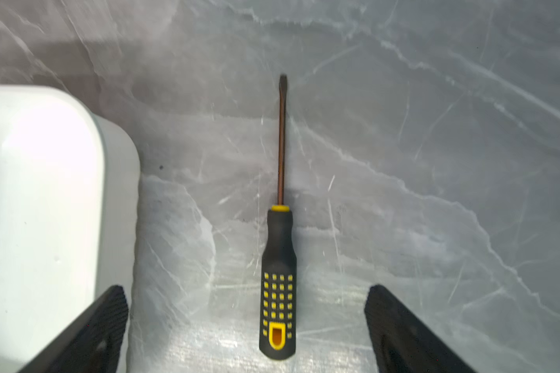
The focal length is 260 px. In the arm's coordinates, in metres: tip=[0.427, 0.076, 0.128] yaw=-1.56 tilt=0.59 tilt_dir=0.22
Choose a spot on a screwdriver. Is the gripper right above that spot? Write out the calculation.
Screwdriver: at (278, 256)
Spot straight below the gripper: (273, 245)
Gap right in the picture ≈ 0.004 m
Gap up in the picture ≈ -0.006 m
Picture right, in the arm's axes = (cos(yaw), sin(yaw)) = (cos(-1.56), sin(-1.56)) = (0.011, -1.000)
Picture up, in the arm's axes = (-sin(yaw), cos(yaw)) = (1.000, 0.011)
Move = gap right * picture right + gap up * picture up = 0.004 * (0.011, -1.000) + (-0.006) * (1.000, 0.011) = (-0.006, -0.004) m
Target = tip + move = (0.427, 0.076) + (-0.006, -0.004) = (0.421, 0.072) m
Distance to move = sqrt((-0.006)^2 + (-0.004)^2) = 0.007 m
Lined up (within 0.02 m)? 0.007 < 0.02, so yes
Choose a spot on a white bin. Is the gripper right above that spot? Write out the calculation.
White bin: at (12, 181)
Spot straight below the gripper: (273, 245)
Gap right in the picture ≈ -0.238 m
Gap up in the picture ≈ 0.042 m
Picture right, in the arm's axes = (cos(yaw), sin(yaw)) = (cos(-1.56), sin(-1.56)) = (0.011, -1.000)
Picture up, in the arm's axes = (-sin(yaw), cos(yaw)) = (1.000, 0.011)
Move = gap right * picture right + gap up * picture up = -0.238 * (0.011, -1.000) + 0.042 * (1.000, 0.011) = (0.039, 0.238) m
Target = tip + move = (0.427, 0.076) + (0.039, 0.238) = (0.466, 0.314) m
Distance to move = sqrt(0.039^2 + 0.238^2) = 0.241 m
Lined up (within 0.02 m)? 0.241 >= 0.02, so no
